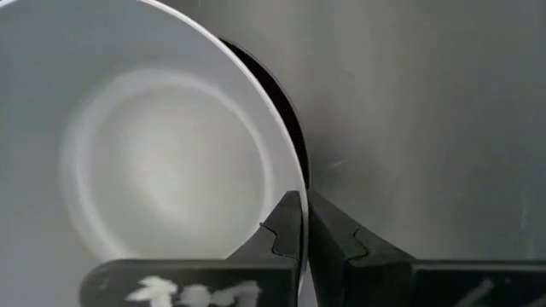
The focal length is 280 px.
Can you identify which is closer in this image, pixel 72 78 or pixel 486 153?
pixel 72 78

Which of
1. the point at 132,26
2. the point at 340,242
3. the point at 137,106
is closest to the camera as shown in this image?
the point at 340,242

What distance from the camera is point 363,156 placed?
0.196m

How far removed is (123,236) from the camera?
16.1 centimetres

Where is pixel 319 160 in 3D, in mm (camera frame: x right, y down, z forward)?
(32, 4, 199)

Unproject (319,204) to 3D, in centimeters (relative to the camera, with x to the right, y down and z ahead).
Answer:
(1.5, 1.6, 9.0)

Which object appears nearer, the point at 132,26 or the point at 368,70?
the point at 132,26

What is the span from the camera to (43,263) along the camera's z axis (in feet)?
0.473

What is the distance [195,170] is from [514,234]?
0.216 m

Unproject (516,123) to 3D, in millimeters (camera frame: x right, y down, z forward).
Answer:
(163, -21, 185)

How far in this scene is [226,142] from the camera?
0.481 feet

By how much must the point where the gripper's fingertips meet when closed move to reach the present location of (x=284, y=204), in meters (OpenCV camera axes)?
(-0.007, -0.002, -0.019)

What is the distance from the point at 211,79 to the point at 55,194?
0.110 metres

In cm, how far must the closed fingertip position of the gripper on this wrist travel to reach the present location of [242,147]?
5.0

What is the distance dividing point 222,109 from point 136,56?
47 millimetres

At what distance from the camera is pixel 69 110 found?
14.3 cm

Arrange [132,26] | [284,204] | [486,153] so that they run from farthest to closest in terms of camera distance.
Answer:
[486,153] → [132,26] → [284,204]

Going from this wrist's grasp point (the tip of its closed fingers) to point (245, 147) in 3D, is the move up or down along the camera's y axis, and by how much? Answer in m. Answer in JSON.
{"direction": "up", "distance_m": 0.023}

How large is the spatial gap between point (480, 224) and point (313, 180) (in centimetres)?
11.9

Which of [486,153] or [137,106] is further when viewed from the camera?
[486,153]

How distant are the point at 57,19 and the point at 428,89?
0.209 meters

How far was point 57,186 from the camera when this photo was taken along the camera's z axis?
5.98 inches

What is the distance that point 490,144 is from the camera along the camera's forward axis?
187mm

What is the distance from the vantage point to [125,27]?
0.115 m

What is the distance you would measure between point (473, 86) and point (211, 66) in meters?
0.176

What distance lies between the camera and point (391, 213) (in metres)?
0.196

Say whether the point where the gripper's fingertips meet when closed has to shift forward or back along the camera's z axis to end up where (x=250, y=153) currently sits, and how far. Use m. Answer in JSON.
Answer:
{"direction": "forward", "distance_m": 0.036}
